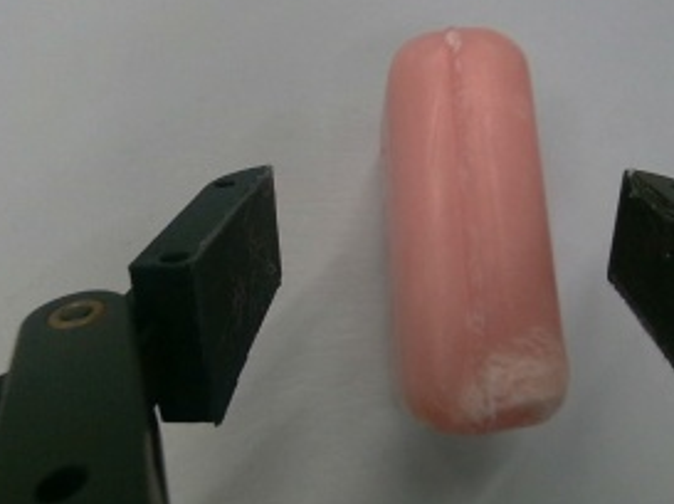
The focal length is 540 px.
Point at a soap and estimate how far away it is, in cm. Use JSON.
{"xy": [482, 361], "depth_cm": 9.0}
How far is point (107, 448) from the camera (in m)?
0.051
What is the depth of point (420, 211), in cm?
9.9
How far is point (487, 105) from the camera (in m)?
0.102
